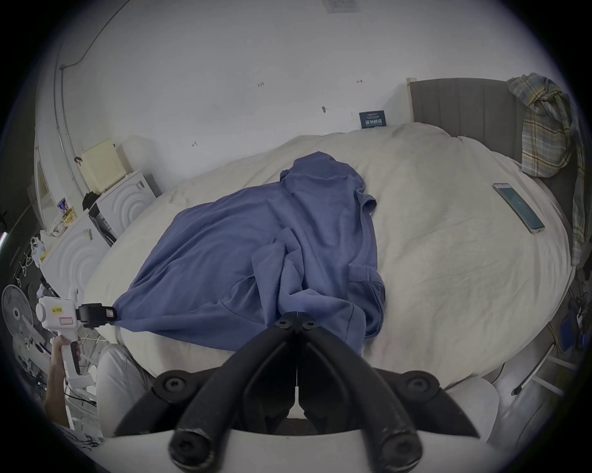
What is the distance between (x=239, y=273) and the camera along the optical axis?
0.264 meters

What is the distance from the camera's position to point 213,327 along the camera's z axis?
18.6 cm

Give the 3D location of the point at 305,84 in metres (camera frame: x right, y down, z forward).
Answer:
(0.061, -0.951, 0.823)

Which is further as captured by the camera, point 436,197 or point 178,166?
point 178,166

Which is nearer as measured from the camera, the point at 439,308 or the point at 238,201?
the point at 439,308

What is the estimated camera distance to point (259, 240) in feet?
1.010

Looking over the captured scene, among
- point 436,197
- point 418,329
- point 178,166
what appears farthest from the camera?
point 178,166

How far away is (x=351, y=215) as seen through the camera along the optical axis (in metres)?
0.283

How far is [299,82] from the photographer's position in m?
0.814

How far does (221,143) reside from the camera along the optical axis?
110.5 cm

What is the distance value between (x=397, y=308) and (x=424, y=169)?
1.207 ft

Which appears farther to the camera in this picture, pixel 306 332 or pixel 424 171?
pixel 424 171

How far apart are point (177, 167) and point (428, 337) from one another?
1.756 metres

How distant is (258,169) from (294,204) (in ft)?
1.366

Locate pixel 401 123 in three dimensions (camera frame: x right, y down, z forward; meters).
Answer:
(0.721, -0.778, 0.891)

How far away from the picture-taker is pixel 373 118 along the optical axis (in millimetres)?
913

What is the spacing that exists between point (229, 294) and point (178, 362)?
140 mm

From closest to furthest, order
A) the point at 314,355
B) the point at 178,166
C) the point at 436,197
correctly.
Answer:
the point at 314,355 < the point at 436,197 < the point at 178,166

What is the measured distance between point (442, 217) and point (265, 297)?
0.979 ft

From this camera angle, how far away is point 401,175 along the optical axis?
1.138ft

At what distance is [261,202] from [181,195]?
0.683 m

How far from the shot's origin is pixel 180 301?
0.240m

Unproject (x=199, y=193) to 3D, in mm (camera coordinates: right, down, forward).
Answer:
(-429, -190, 689)
